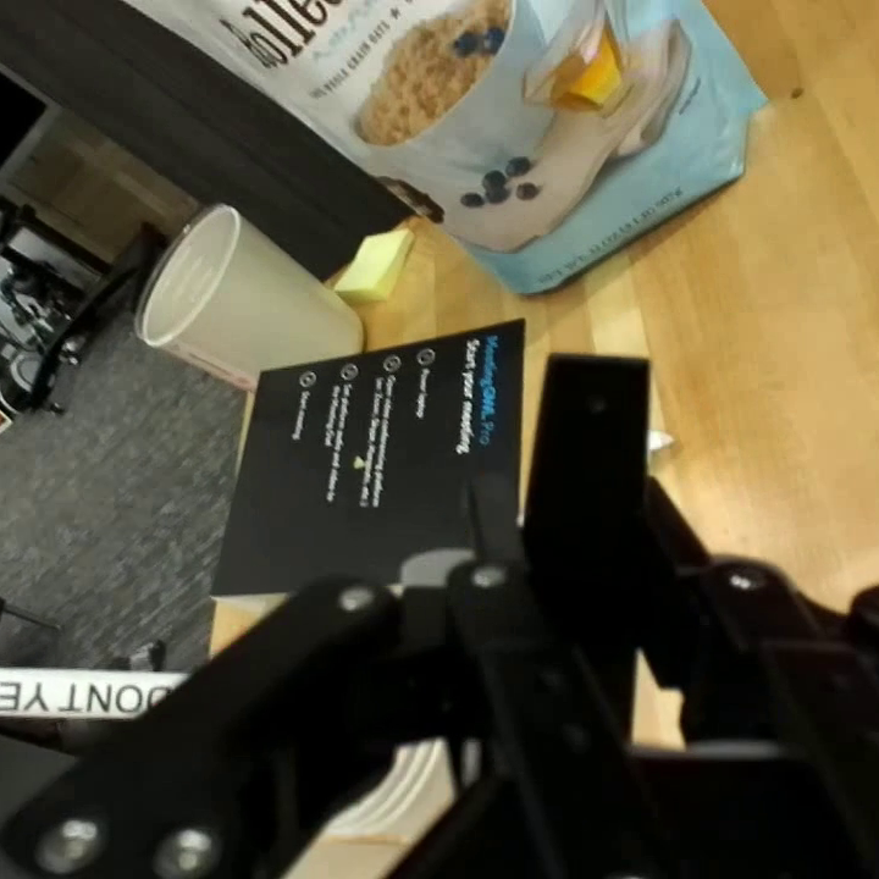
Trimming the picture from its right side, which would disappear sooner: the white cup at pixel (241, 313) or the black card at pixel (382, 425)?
the black card
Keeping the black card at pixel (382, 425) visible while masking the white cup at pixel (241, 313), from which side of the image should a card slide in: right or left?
left
